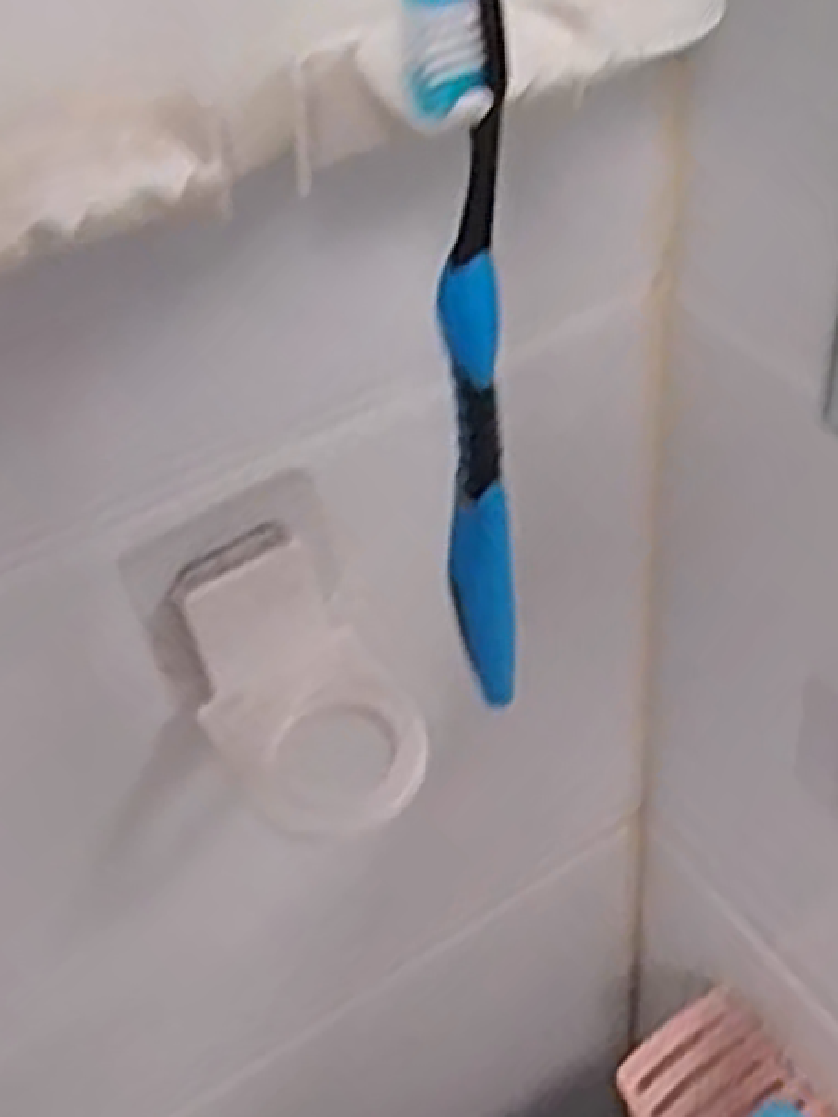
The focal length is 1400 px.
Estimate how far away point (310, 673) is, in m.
0.371
